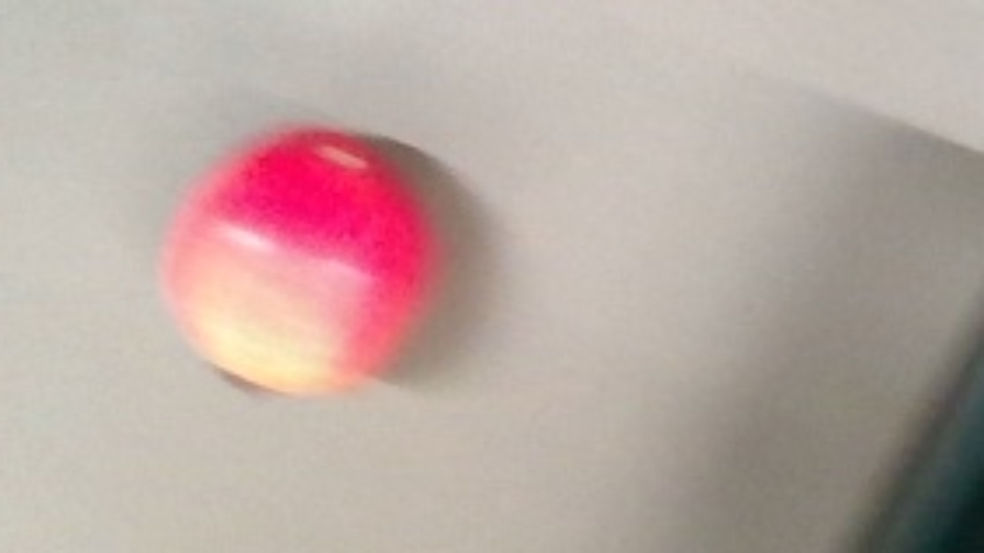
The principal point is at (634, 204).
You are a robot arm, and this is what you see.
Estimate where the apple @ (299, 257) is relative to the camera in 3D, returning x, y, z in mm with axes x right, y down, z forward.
(-95, 15, 383)
